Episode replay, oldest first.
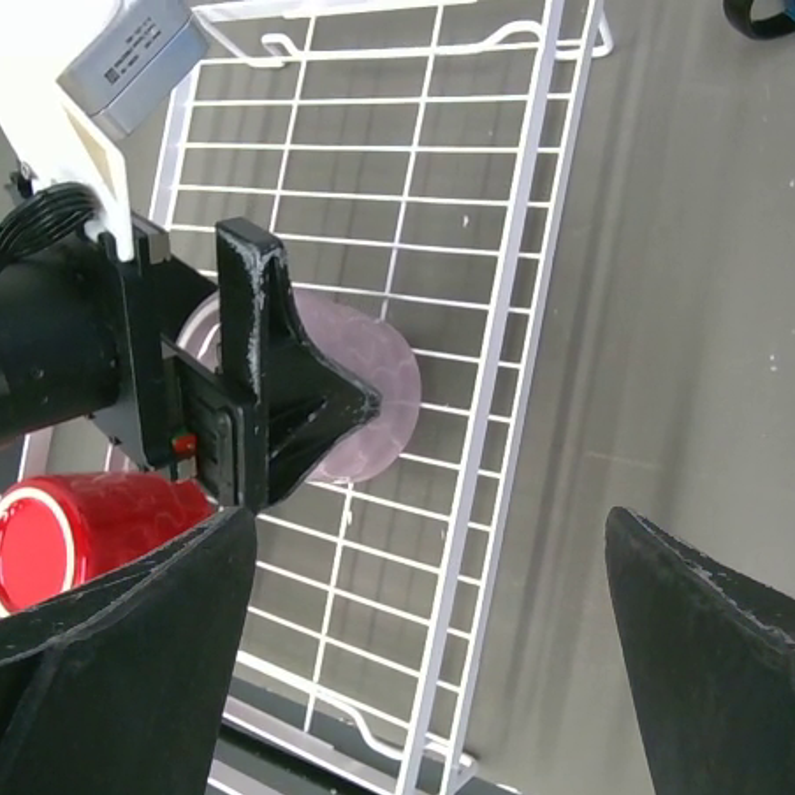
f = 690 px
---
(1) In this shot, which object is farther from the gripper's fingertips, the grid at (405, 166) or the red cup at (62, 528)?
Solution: the grid
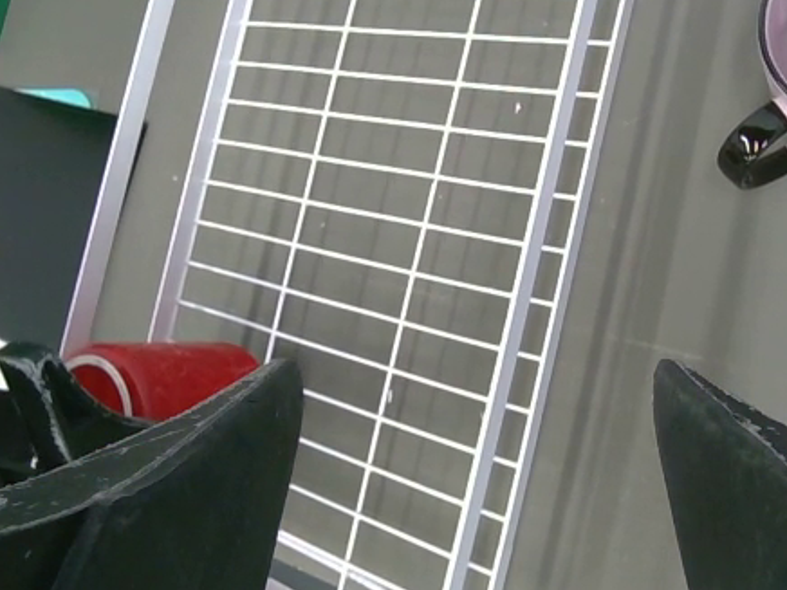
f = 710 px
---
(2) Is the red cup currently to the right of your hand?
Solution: no
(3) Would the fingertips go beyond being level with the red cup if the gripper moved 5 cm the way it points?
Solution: no
